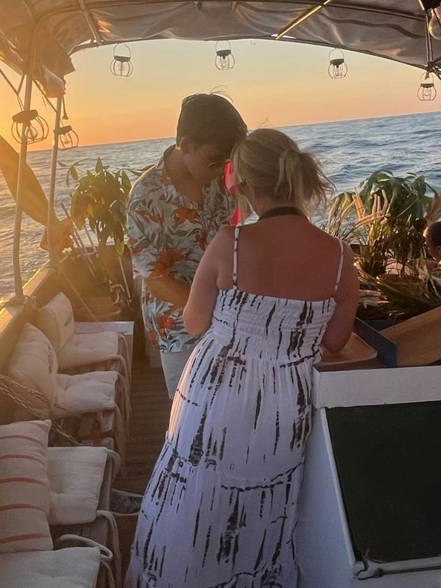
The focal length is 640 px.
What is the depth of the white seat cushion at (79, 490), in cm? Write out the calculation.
Endpoints: (79, 446), (79, 524)
True size ≈ 29.0 cm
Size in pixels = 524 - 446 = 78 px
Distance = focal length · true size / size in pixels = 640 · 29.0 / 78 = 237.9 cm
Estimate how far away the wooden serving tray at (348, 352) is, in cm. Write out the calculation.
Endpoints: (321, 359), (376, 353)
True size ≈ 15.3 cm
Size in pixels = √((376 - 321)² + (359 - 353)²) = 55 px
Distance = focal length · true size / size in pixels = 640 · 15.3 / 55 = 178.0 cm
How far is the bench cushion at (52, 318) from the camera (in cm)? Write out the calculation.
Endpoints: (43, 305), (69, 340)
True size ≈ 27.6 cm
Size in pixels = √((69 - 43)² + (340 - 305)²) = 44 px
Distance = focal length · true size / size in pixels = 640 · 27.6 / 44 = 401.5 cm
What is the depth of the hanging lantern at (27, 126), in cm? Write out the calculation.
Endpoints: (12, 129), (48, 128)
True size ≈ 21.0 cm
Size in pixels = √((48 - 12)² + (129 - 128)²) = 36 px
Distance = focal length · true size / size in pixels = 640 · 21.0 / 36 = 373.3 cm
